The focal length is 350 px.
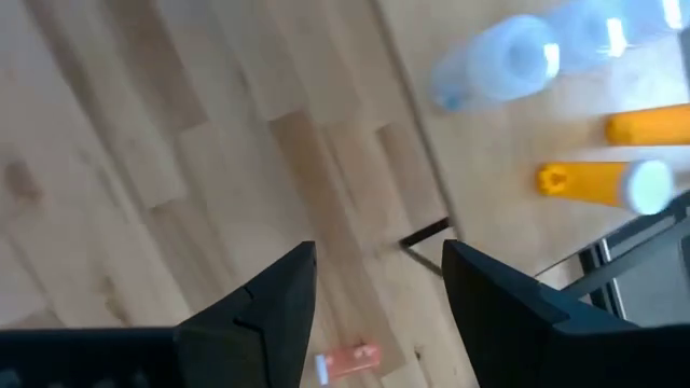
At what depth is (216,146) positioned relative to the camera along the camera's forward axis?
30.8cm

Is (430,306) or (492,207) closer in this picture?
(492,207)

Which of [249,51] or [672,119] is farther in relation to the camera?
[249,51]

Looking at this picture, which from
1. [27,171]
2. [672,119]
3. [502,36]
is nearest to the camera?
[502,36]

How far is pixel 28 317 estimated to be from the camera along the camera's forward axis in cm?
28.4

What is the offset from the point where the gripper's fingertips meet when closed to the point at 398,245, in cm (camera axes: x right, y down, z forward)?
(3.7, 3.3, 25.1)

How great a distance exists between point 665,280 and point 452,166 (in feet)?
1.361

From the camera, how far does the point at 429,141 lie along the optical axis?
0.652 feet

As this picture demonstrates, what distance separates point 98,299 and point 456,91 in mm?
328

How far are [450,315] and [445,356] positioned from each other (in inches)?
1.87

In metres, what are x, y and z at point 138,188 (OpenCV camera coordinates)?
(-0.182, -0.006, 0.295)

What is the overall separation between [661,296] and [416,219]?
0.338 metres

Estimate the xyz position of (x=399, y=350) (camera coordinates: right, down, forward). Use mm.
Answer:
(51, 167, 373)

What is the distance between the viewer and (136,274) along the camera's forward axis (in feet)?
0.989

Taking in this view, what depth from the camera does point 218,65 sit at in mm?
302

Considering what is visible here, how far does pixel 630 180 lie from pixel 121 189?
13.89 inches

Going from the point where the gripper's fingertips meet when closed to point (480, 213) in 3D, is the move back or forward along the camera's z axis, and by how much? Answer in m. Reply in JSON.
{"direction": "forward", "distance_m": 0.103}

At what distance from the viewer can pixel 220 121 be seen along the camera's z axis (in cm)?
30.7

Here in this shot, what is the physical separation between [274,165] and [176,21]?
14.5 cm

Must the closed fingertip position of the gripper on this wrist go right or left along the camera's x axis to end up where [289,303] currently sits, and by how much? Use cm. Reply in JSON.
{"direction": "left", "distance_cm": 2.4}

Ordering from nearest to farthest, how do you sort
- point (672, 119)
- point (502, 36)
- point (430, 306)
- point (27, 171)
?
point (502, 36), point (672, 119), point (27, 171), point (430, 306)

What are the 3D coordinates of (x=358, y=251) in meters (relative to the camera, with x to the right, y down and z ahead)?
(0.006, 0.057, 0.350)

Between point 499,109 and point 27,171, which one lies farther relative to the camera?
point 27,171

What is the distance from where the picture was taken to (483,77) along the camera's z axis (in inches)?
5.77

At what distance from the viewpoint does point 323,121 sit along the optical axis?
0.329 metres

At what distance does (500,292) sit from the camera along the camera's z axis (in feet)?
0.238

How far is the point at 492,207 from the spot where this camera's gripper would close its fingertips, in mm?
129
